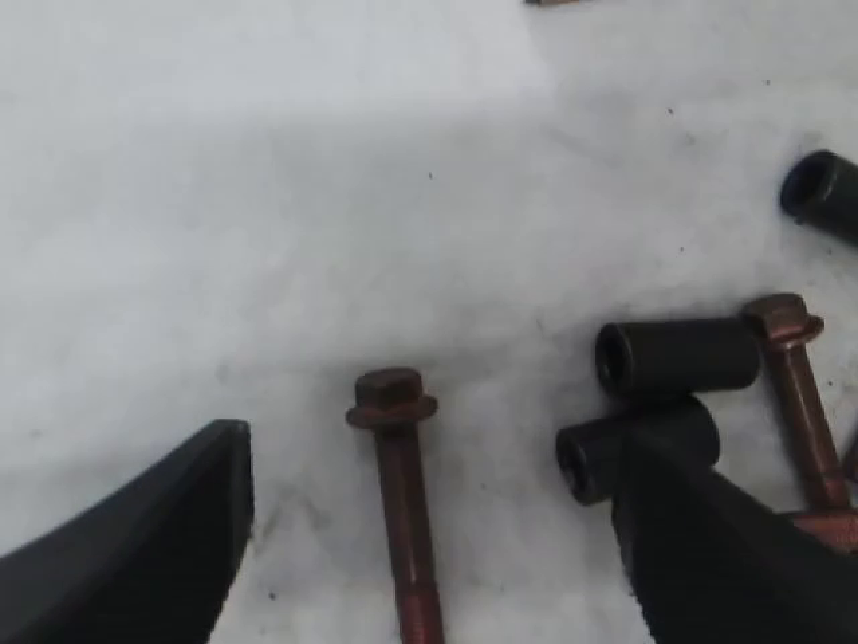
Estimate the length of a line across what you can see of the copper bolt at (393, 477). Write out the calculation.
Real span ≈ 5.4 cm
Edge pixels: (390, 369), (397, 613)
Apparent span = √((397 − 390)² + (613 − 369)²) = 244 px
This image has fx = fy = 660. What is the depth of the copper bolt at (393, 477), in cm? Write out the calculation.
Depth = focal length × real span ÷ apparent span = 660 × 5.4 ÷ 244 = 14.6 cm
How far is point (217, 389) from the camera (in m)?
0.15
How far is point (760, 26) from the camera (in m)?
0.18
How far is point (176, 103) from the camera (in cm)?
15.0
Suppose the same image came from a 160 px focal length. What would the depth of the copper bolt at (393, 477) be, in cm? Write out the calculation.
Depth = focal length × real span ÷ apparent span = 160 × 5.4 ÷ 244 = 3.5 cm
